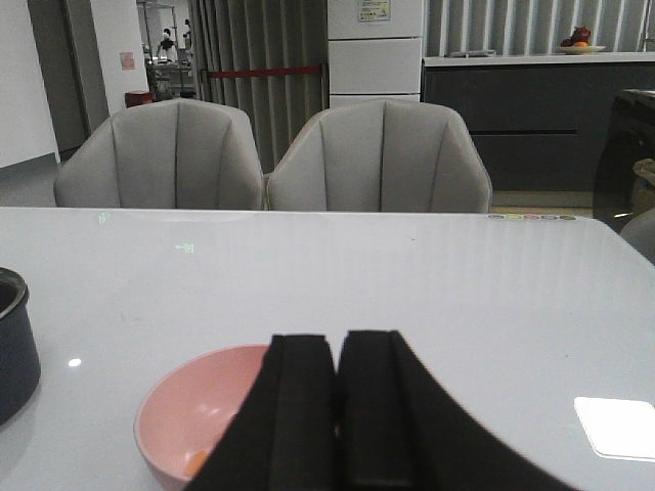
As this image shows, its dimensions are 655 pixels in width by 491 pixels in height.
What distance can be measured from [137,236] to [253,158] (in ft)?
1.237

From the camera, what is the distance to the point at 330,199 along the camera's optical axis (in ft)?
3.713

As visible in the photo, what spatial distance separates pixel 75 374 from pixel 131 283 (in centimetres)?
19.0

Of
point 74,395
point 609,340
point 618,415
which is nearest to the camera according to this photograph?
point 618,415

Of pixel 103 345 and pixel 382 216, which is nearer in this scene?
pixel 103 345

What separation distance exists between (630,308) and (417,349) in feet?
0.830

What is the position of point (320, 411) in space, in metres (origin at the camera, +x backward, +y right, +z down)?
(-0.084, -0.002, 0.029)

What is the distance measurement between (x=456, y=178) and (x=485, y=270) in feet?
1.371

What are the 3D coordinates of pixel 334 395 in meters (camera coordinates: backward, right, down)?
(-0.094, 0.000, 0.030)

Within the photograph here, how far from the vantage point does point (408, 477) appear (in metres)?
0.073

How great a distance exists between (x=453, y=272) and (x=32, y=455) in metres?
0.476

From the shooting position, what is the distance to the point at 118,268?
680 millimetres

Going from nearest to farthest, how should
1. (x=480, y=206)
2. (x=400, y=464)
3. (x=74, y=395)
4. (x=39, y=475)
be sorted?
(x=400, y=464) → (x=39, y=475) → (x=74, y=395) → (x=480, y=206)

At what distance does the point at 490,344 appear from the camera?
48.5cm

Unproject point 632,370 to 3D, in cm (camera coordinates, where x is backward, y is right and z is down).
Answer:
(-44.2, 26.3, 11.8)

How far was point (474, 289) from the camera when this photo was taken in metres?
0.593

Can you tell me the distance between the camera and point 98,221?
872mm

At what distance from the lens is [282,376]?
0.308 ft

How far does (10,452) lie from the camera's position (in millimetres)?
368

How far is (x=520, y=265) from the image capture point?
655 mm

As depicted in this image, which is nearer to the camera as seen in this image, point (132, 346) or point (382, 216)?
point (132, 346)

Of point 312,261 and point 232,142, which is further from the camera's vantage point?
point 232,142

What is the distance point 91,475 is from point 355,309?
294 millimetres
